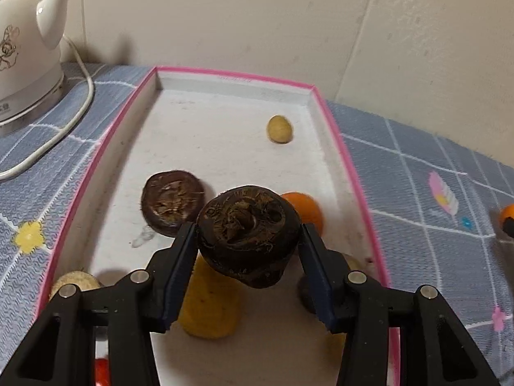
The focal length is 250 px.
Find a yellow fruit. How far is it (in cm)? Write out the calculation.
Location: (280, 130)
Endpoints: (279, 115), (279, 143)
Size in pixels = 143 - 115 = 28 px
True size ~ 2.5 cm
Distance from the camera = focal length * true size / size in pixels = 250 * 2.5 / 28 = 22.3 cm
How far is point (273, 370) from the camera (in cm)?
9.4
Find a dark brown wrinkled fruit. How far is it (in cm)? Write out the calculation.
Location: (248, 226)
Endpoints: (201, 210), (292, 253)
Size in pixels = sqrt((292 - 201)**2 + (253 - 210)**2) = 101 px
True size ~ 4.3 cm
Distance from the camera = focal length * true size / size in pixels = 250 * 4.3 / 101 = 10.6 cm
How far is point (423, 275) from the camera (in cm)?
14.2
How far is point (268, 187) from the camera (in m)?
0.188
